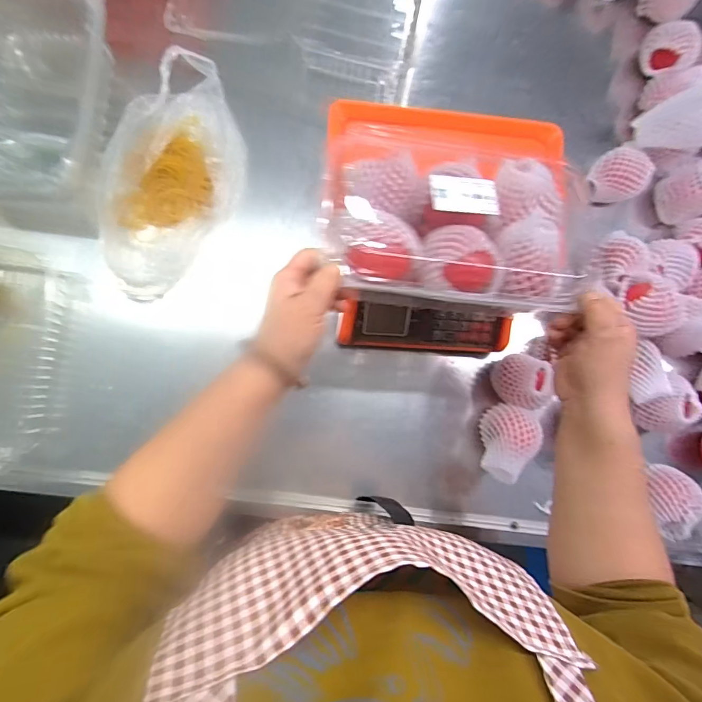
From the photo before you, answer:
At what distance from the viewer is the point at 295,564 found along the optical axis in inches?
9.69

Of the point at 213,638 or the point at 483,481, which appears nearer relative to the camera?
the point at 213,638

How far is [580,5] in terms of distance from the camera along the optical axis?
2.233 feet

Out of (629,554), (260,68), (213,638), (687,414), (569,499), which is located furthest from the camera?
(260,68)

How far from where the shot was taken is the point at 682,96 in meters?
0.546

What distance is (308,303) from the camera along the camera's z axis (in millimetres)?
344

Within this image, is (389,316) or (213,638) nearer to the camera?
(213,638)

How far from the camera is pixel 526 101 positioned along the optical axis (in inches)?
24.61

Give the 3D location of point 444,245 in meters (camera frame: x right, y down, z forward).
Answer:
(0.085, -0.096, 0.378)

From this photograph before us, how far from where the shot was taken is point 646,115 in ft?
1.910

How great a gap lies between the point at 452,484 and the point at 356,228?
47.0 centimetres

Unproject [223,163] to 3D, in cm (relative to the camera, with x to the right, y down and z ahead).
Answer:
(-17.5, -25.8, 56.9)

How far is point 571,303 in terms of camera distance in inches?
15.11

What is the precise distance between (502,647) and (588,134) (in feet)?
2.351

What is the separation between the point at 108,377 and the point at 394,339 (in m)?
0.401

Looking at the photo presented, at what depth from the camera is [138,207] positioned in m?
0.555

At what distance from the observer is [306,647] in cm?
20.4

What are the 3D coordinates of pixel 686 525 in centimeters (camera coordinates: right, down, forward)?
(42.4, 22.0, 52.3)

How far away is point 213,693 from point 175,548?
16.9cm

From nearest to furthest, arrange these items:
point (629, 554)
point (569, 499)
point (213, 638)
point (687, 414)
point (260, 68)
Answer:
1. point (213, 638)
2. point (629, 554)
3. point (569, 499)
4. point (687, 414)
5. point (260, 68)

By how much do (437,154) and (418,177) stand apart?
57 mm

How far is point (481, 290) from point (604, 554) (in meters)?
0.264

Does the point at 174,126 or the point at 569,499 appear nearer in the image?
the point at 569,499
